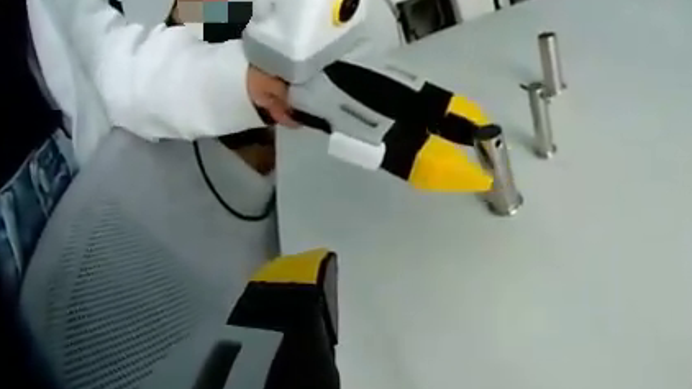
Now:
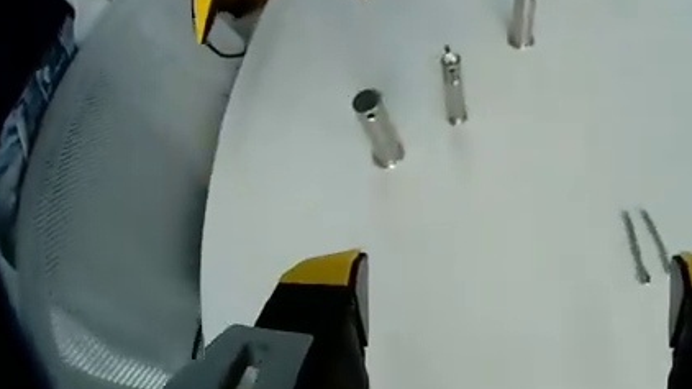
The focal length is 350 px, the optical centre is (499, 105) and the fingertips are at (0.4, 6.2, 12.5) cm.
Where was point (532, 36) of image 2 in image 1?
[562, 81]
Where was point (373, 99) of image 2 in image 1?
[495, 130]
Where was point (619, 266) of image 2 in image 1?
out of view
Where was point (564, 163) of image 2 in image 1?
[655, 142]
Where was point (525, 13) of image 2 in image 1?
[553, 61]
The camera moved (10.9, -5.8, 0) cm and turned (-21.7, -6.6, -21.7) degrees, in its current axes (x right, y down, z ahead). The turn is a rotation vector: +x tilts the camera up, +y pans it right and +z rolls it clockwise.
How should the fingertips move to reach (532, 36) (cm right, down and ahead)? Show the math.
In image 1: (562, 81)
Lens distortion: small
Without the rotation = (562, 81) rotated by (21.7, 6.6, 21.7) degrees = (644, -24)
Disparity in x = 644 - 532 = 112 px
Pixels from centre = 644 - 499 = 145 px
Depth = (focal length × move right - pixels from centre × move ahead) / disparity = (350 × 10.9 - 145 × 0) / 112 = (3815 - 0) / 112 = 3815 / 112 = 34.1 cm
Right of the camera = (x - centre x) × depth / focal length = (532 - 499) × 34.1 / 350 = 3.2 cm
Down from the camera = (y - centre y) × depth / focal length = (36 - 105) × 34.1 / 350 = -6.7 cm
From the fingertips = (right, down, depth) - fingertips = (3.2, -6.7, 34.1) - (0.4, 6.2, 12.5) = (2.8, -12.9, 21.6) cm
Would the fingertips close on that exact spot? no
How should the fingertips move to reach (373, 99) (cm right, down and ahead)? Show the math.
In image 1: (495, 130)
Lens distortion: small
Without the rotation = (495, 130) rotated by (21.7, 6.6, 21.7) degrees = (552, 1)
Disparity in x = 552 - 373 = 179 px
Pixels from centre = 552 - 499 = 53 px
Depth = (focal length × move right - pixels from centre × move ahead) / disparity = (350 × 10.9 - 53 × 0) / 179 = (3815 - 0) / 179 = 3815 / 179 = 21.3 cm
Right of the camera ≈ -8.1 cm
Down from the camera ≈ -0.4 cm
From the fingertips = (right, down, depth) - fingertips = (-8.1, -0.4, 21.3) - (0.4, 6.2, 12.5) = (-8.5, -6.6, 8.8) cm
Would the fingertips close on that exact spot? no
